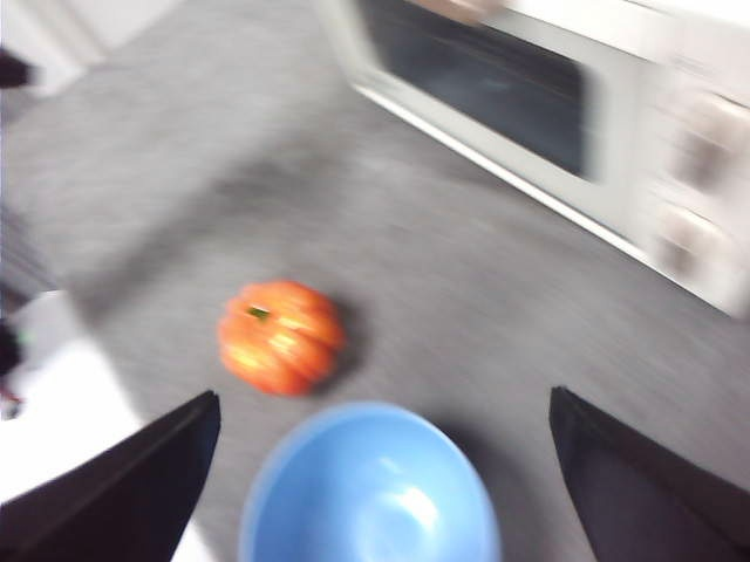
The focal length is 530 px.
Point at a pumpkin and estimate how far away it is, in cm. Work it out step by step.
Location: (281, 335)
Edge pixels: (256, 388), (304, 285)
Span in pixels = sqrt((304 - 256)**2 + (388 - 285)**2) = 114 px
Actual span ~ 8.0 cm
Distance from the camera = focal length * actual span / span in pixels = 530 * 8.0 / 114 = 37.2 cm
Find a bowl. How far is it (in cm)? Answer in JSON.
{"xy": [369, 492], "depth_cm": 33.8}
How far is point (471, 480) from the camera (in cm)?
27.6
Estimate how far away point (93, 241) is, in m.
0.543
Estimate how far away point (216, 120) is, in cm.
59.3
